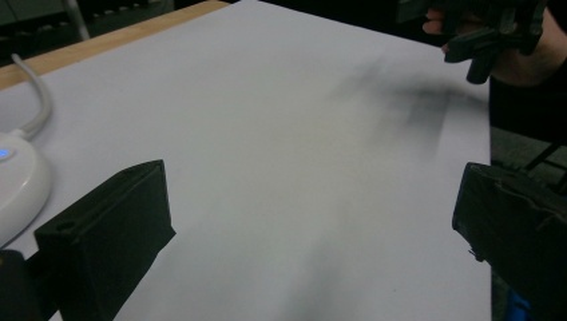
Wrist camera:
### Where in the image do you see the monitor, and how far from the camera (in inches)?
I can't find the monitor in this picture.

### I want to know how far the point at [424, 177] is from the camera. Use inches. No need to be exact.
I'd estimate 11 inches.

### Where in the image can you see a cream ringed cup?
This image doesn't seem to have a cream ringed cup in it.

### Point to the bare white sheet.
[280, 154]

